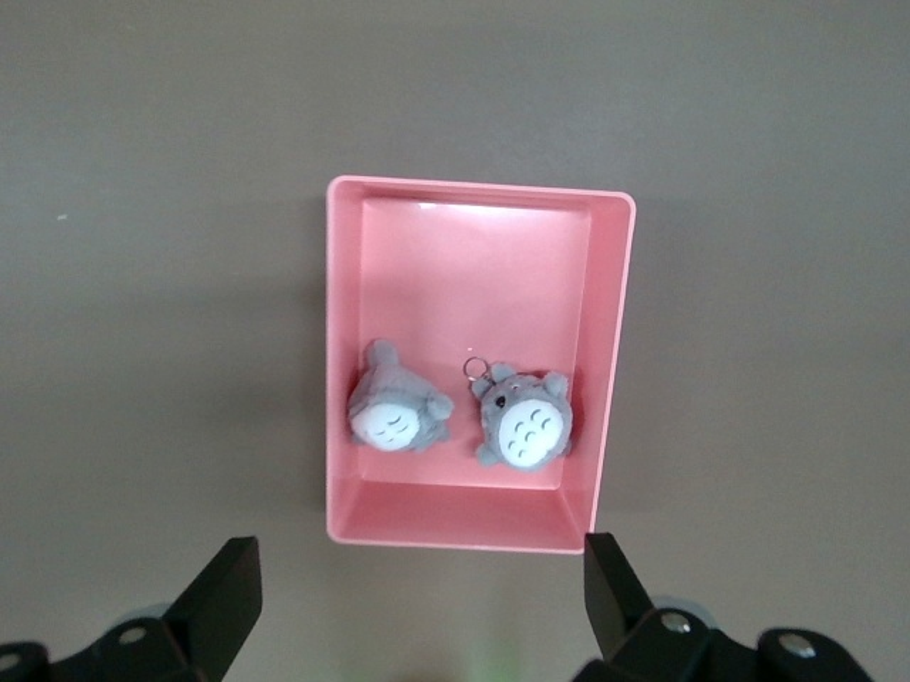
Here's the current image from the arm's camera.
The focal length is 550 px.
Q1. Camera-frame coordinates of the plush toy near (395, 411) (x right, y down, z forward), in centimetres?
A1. (-5.6, 6.1, 49.2)

